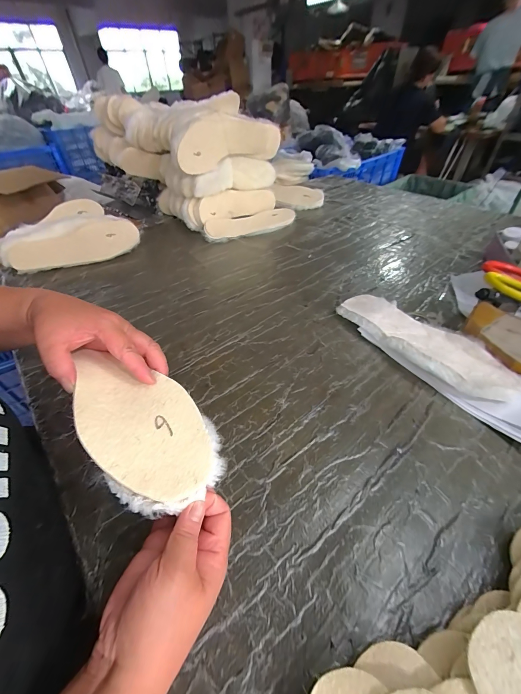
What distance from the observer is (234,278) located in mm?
612

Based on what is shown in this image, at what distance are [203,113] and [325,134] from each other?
1024mm

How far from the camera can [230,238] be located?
2.444 ft

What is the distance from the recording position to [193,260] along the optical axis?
680 millimetres

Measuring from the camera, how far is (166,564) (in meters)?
0.189

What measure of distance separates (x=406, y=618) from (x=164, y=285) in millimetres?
607

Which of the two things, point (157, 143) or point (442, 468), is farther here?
point (157, 143)

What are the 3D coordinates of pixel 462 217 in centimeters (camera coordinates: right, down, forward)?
(59.0, -37.8, 80.5)

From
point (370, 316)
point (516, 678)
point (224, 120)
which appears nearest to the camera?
point (516, 678)

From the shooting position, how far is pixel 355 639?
0.211 metres

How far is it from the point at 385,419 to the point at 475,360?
6.61 inches

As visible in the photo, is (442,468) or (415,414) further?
(415,414)

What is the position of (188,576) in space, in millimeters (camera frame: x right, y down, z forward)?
(-50, 158, 190)

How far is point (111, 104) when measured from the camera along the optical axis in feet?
2.255

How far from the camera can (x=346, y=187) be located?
3.456 feet

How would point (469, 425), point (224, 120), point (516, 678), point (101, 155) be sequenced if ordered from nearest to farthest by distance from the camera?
point (516, 678), point (469, 425), point (224, 120), point (101, 155)

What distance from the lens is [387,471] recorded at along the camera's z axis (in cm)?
30.6

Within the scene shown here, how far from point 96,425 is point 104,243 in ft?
1.908

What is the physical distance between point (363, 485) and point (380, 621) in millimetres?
105

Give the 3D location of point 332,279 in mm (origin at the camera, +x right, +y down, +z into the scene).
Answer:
(158, -148, 606)

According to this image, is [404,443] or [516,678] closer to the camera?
[516,678]

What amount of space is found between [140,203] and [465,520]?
3.825ft

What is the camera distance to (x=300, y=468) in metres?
0.311
